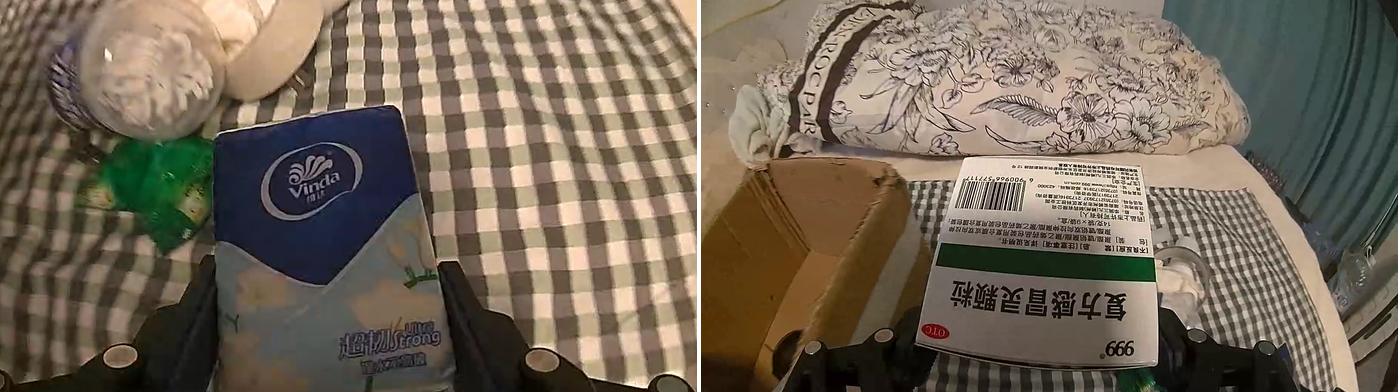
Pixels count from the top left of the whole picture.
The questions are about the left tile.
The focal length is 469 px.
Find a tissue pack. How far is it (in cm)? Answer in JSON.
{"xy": [325, 261], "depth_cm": 10.3}
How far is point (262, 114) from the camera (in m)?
0.238
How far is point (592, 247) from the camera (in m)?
0.173
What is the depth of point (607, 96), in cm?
21.5
